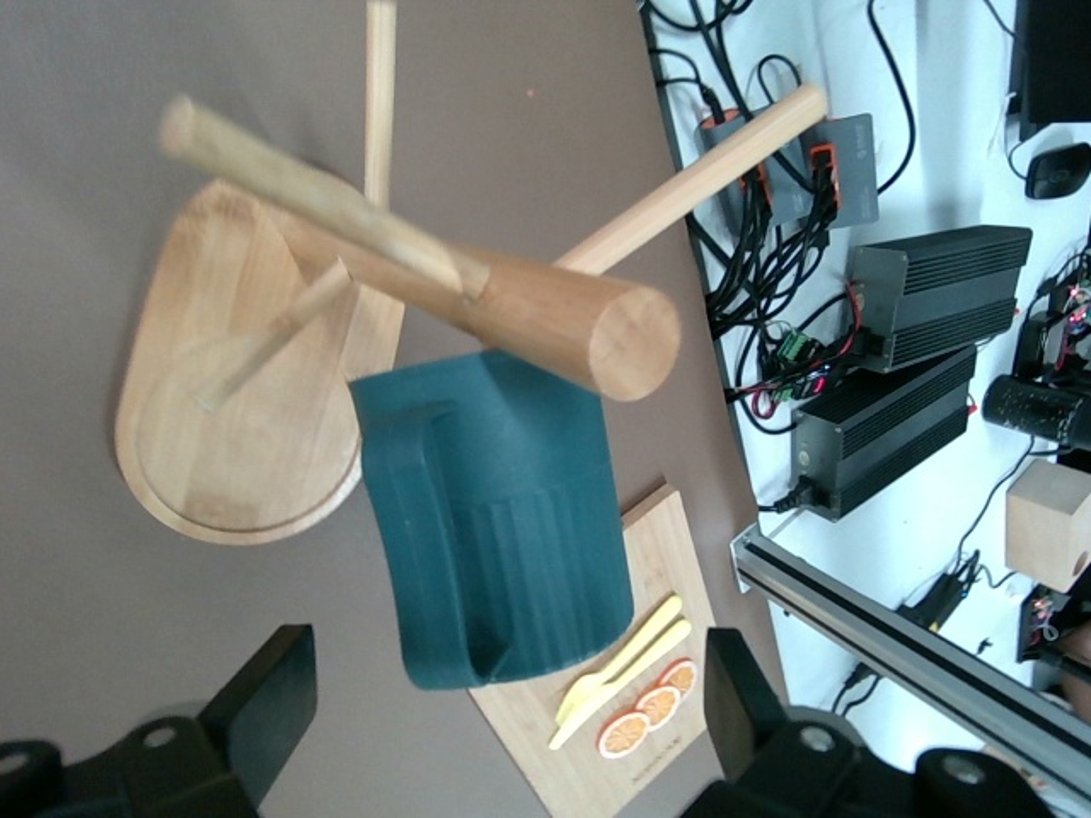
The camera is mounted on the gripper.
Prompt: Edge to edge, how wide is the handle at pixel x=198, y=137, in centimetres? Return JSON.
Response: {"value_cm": 1.0}

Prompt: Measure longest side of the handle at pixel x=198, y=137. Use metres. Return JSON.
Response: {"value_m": 0.075}

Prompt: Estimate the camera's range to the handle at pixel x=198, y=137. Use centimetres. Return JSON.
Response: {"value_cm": 11.6}

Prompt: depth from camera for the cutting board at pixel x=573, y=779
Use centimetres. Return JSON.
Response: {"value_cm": 63.3}

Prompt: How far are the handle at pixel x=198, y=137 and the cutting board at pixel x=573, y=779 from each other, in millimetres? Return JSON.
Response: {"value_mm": 659}

